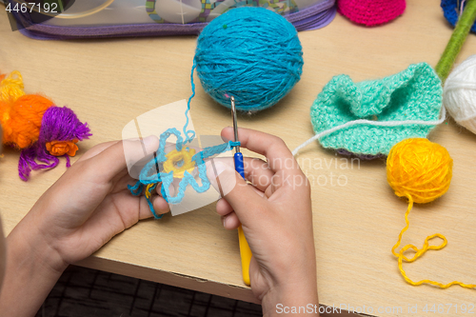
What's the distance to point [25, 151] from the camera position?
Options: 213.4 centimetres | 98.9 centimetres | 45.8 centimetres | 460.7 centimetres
45.8 centimetres
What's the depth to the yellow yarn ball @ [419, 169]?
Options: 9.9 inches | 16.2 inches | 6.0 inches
16.2 inches
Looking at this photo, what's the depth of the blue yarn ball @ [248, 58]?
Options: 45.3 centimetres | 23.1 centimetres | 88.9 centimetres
45.3 centimetres
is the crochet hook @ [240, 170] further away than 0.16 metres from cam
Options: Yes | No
Yes
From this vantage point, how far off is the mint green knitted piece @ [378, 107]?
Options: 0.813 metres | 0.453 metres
0.453 metres
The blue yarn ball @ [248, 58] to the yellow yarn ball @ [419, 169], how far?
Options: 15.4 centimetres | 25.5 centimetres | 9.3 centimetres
15.4 centimetres
